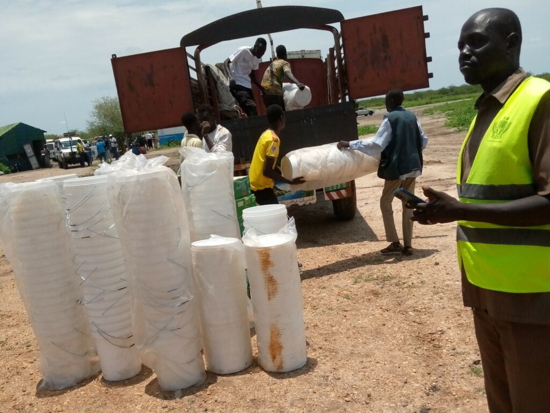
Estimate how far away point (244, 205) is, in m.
5.137
